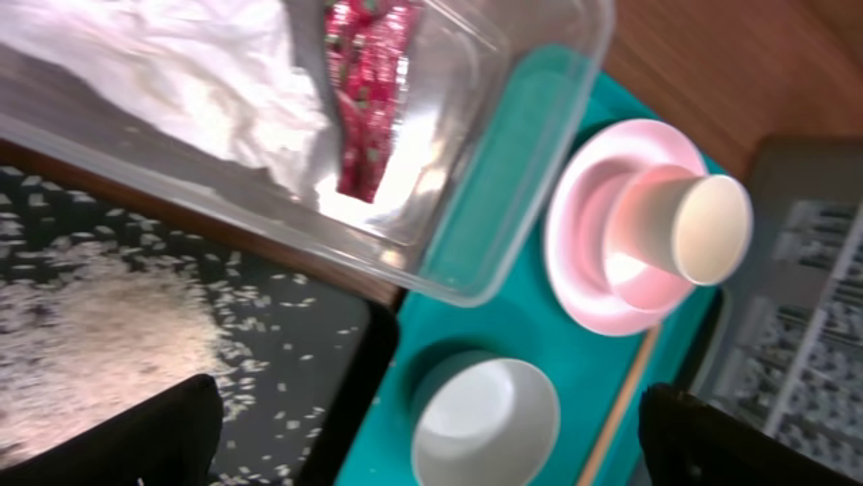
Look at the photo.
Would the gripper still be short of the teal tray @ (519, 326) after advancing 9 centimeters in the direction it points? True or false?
True.
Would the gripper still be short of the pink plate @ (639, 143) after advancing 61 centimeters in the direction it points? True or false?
False.
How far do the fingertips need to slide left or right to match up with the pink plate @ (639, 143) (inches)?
Should be 7.0 inches right.
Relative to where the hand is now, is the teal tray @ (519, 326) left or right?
Right, as far as I can tell.
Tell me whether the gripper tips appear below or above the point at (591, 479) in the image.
In the image, the gripper tips are above the point at (591, 479).
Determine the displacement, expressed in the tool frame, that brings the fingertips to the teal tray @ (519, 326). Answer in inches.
You'd move 2.9 inches right, 6.0 inches down and 9.1 inches forward.
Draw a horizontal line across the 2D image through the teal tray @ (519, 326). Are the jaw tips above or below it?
The jaw tips appear below the teal tray @ (519, 326) in the 2D image.
